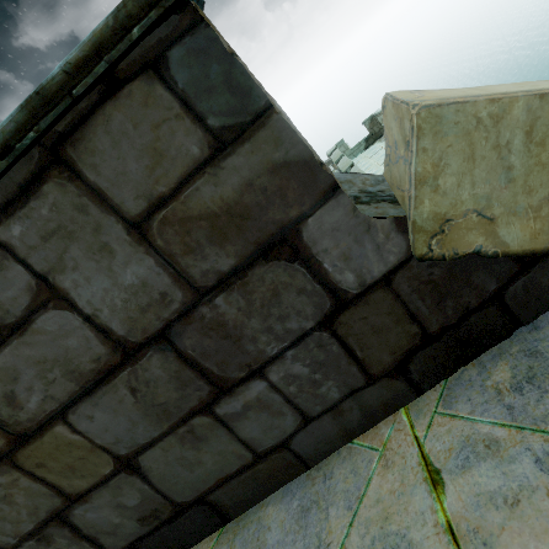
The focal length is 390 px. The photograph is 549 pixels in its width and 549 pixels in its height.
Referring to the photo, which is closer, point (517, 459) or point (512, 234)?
point (517, 459)

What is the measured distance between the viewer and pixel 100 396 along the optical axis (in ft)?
5.15

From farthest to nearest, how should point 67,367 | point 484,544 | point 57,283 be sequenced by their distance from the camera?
point 67,367 > point 57,283 > point 484,544

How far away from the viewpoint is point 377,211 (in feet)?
4.35

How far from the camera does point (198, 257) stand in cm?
133

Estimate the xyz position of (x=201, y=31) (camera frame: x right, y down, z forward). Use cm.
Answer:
(-21, -69, 106)

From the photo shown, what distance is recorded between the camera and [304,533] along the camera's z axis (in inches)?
59.3

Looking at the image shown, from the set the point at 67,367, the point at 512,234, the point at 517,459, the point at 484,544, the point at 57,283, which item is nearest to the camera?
the point at 484,544

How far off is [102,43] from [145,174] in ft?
1.20

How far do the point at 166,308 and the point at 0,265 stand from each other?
0.54m

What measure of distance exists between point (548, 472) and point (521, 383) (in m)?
0.29

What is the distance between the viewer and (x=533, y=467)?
1.09 meters

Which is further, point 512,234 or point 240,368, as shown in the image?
point 240,368

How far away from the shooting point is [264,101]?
114cm

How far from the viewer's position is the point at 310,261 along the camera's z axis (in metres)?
1.32

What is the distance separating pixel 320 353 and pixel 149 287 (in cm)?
65

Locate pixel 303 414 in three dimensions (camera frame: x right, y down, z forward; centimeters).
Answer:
(12, 53, 159)

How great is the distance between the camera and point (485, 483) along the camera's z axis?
1.16 metres

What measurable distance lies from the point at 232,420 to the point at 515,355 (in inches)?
42.2

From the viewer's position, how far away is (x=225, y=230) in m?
1.29

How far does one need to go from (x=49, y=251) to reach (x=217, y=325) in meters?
0.59

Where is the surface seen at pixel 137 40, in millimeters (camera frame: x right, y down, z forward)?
(-377, -648, 1053)
